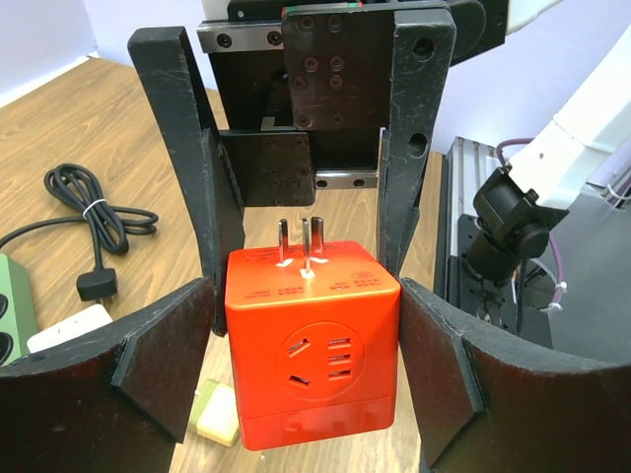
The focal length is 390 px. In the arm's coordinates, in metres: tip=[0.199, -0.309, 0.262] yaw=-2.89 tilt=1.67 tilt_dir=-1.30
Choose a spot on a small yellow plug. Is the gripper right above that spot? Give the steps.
Small yellow plug: at (213, 419)
Spot straight below the gripper: (303, 283)
Offset right in the picture: about -0.055 m
Offset up in the picture: about 0.028 m (measured in the arm's xy plane; from this camera angle, the point appears below the landing spot)
Picture right, in the arm's axes = (cos(yaw), sin(yaw)) = (cos(-2.89), sin(-2.89)) = (-0.969, -0.249)
Picture up, in the arm's axes = (-sin(yaw), cos(yaw)) = (0.249, -0.969)
Move = offset right * picture right + offset up * picture up = -0.055 * (-0.969, -0.249) + 0.028 * (0.249, -0.969) = (0.060, -0.013) m
Target = tip + move = (0.199, -0.309) + (0.060, -0.013) = (0.259, -0.322) m
Distance to move = sqrt(0.060^2 + (-0.013)^2) = 0.061 m
Lined up (within 0.02 m)? 0.061 >= 0.02, so no
